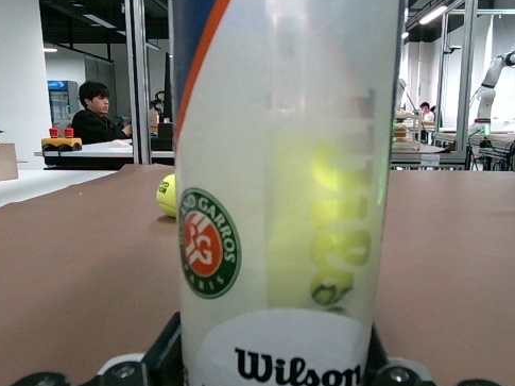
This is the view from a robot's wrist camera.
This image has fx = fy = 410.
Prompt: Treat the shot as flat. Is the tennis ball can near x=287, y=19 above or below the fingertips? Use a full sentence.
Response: In the shot, the tennis ball can near x=287, y=19 is above the fingertips.

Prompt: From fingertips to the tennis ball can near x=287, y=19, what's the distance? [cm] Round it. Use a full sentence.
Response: Right now, the tennis ball can near x=287, y=19 is 12 centimetres from the gripper tips.

